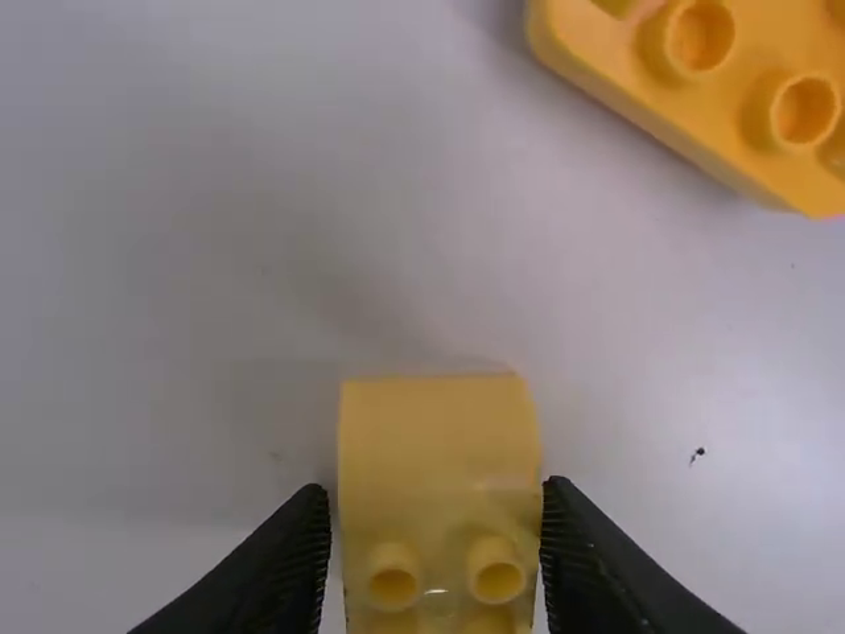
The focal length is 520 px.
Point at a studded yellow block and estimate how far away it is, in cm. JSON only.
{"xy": [441, 494], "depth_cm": 7.7}
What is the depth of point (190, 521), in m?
0.10
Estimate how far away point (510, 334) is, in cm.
8.9
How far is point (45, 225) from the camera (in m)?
0.08
